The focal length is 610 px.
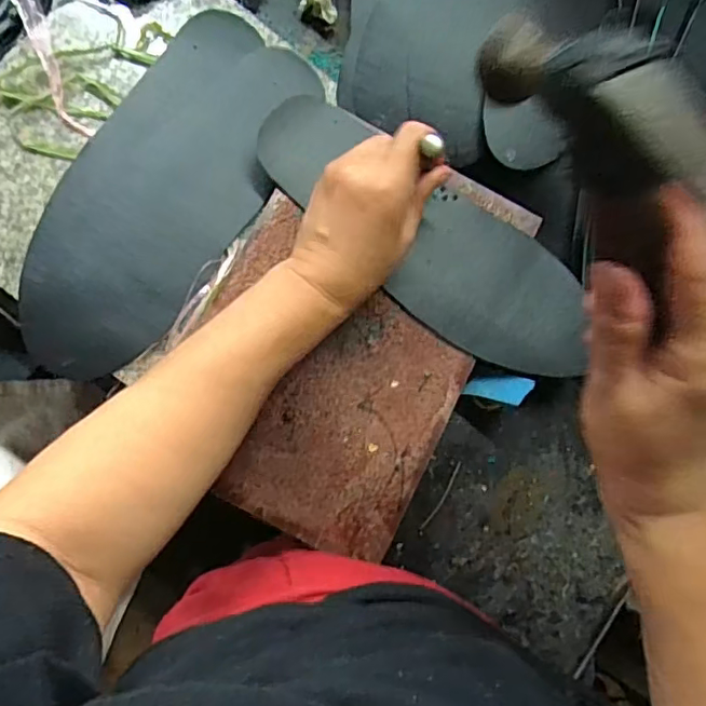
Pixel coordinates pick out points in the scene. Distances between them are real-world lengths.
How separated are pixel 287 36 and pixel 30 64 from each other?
0.631ft

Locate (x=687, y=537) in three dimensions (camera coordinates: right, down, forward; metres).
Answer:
(0.143, 0.079, 0.259)

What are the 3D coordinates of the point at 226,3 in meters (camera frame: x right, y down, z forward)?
(-0.098, -0.269, 0.467)

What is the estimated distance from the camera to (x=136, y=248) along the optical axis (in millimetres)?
425

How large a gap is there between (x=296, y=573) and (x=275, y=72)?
356mm

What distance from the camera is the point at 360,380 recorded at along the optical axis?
0.41 metres

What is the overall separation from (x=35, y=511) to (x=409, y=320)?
256 millimetres

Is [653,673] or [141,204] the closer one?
[653,673]

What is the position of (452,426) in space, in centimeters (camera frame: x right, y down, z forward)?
(7.5, 5.6, 45.9)

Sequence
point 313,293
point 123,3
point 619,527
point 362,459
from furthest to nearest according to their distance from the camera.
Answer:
point 123,3 > point 362,459 > point 313,293 > point 619,527

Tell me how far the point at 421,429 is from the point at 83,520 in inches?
8.61

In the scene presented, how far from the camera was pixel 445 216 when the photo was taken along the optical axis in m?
0.43

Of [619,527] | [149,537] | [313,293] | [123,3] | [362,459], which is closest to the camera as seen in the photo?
[619,527]

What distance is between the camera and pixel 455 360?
424 mm

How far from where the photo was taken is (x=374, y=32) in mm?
453

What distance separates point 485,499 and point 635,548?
0.624 ft

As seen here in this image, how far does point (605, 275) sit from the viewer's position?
0.23 metres

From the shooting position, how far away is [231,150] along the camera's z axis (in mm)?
446

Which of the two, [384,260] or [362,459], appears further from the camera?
[362,459]

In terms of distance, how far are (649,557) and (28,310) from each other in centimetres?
39.6

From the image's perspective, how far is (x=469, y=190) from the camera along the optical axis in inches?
17.52

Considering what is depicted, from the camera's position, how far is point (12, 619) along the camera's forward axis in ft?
0.69

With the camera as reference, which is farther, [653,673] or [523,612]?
[523,612]
